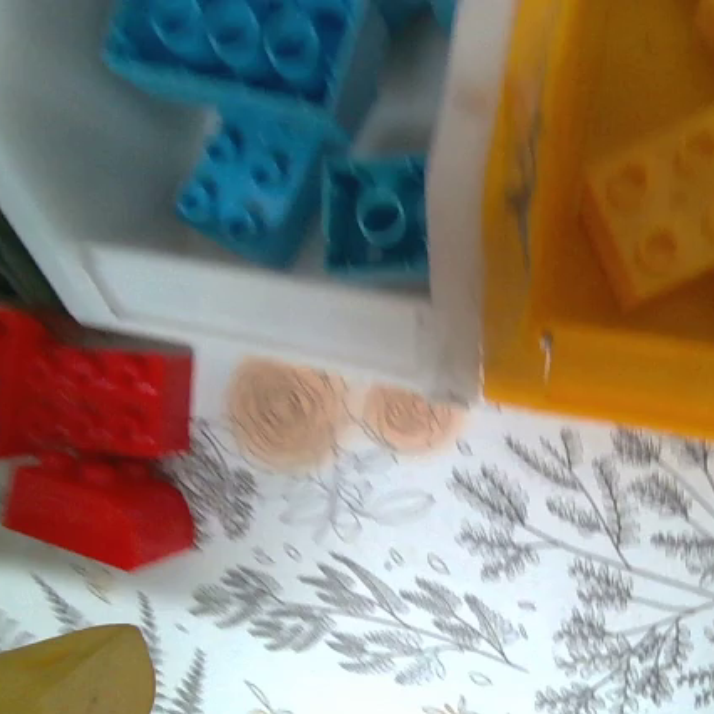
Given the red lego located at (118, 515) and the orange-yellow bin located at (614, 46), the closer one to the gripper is the red lego.
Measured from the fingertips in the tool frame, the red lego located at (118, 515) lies 9.6 cm left, 3.7 cm down and 8.7 cm forward.
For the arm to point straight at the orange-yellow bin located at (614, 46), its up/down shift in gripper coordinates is 8.5 cm up.
